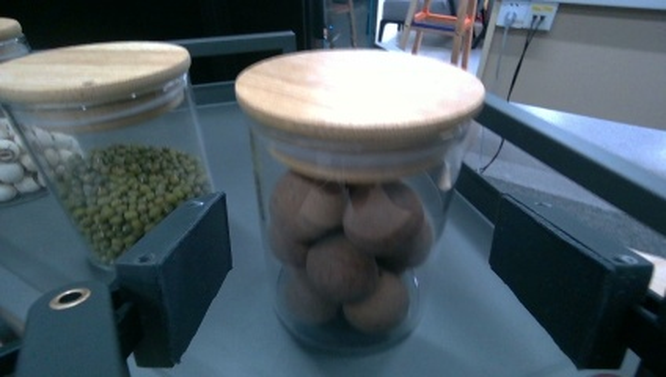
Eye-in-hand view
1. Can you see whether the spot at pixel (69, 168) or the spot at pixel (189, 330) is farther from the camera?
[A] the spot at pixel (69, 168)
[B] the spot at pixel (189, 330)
[A]
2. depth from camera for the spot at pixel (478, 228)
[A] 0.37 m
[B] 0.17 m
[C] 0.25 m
[B]
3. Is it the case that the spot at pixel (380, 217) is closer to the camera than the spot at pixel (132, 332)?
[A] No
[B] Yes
[A]
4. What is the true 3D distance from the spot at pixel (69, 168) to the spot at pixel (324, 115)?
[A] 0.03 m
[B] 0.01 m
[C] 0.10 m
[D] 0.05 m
[C]
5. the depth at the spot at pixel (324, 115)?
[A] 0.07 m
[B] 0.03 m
[A]
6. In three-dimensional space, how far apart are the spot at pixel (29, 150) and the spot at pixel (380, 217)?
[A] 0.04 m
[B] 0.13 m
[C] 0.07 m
[B]
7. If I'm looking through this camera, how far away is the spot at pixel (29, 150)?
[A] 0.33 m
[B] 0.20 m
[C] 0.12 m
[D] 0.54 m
[C]
